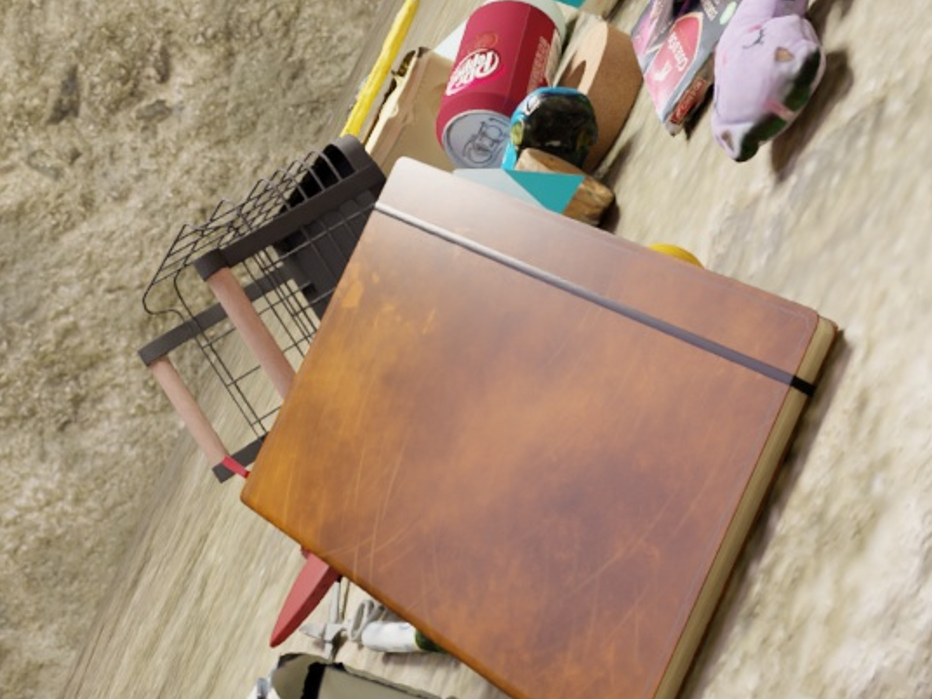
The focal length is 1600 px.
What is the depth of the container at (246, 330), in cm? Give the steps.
Edges: (358, 140), (206, 463)
Actual span ~ 22.6 cm
Apparent span = sqrt((358 - 206)**2 + (463 - 140)**2) = 357 px
Depth = focal length * actual span / apparent span = 1600 * 22.6 / 357 = 101.3 cm
